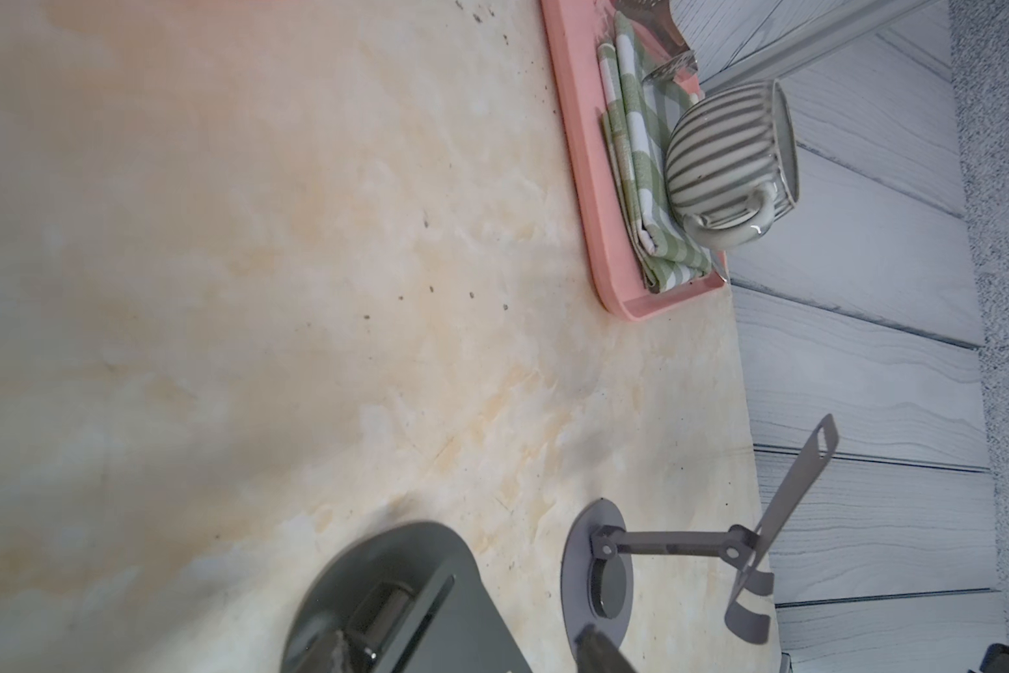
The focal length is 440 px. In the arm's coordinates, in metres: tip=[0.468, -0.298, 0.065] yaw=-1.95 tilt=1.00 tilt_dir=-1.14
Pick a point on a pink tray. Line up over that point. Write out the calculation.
Pink tray: pixel (577, 48)
Where the gripper would land: (333, 608)
Offset right in the image ≈ 0.141 m
Offset up in the image ≈ 0.276 m
Image right, in the arm's axes = (cos(yaw), sin(yaw)) = (cos(-1.95), sin(-1.95)) = (-0.370, -0.929)
Image up, in the arm's axes = (-sin(yaw), cos(yaw)) = (0.929, -0.370)
Move = offset right × image right + offset up × image up = 0.141 × (-0.370, -0.929) + 0.276 × (0.929, -0.370) = (0.204, -0.233) m
Target = tip + move = (0.468, -0.298) + (0.204, -0.233) = (0.672, -0.531) m
Length of the move = √(0.204² + (-0.233)²) = 0.310 m
Lined up before moving (within 0.02 m)? 0.310 ≥ 0.02, so no
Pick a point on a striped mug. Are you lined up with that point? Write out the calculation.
Striped mug: pixel (733, 184)
Where the gripper would land: (333, 608)
Offset right in the image ≈ 0.256 m
Offset up in the image ≈ 0.224 m
Image right, in the arm's axes = (cos(yaw), sin(yaw)) = (cos(-1.95), sin(-1.95)) = (-0.370, -0.929)
Image up, in the arm's axes = (-sin(yaw), cos(yaw)) = (0.929, -0.370)
Move = offset right × image right + offset up × image up = 0.256 × (-0.370, -0.929) + 0.224 × (0.929, -0.370) = (0.113, -0.321) m
Target = tip + move = (0.468, -0.298) + (0.113, -0.321) = (0.581, -0.619) m
Length of the move = √(0.113² + (-0.321)²) = 0.340 m
Lined up (within 0.02 m)? 0.340 ≥ 0.02, so no
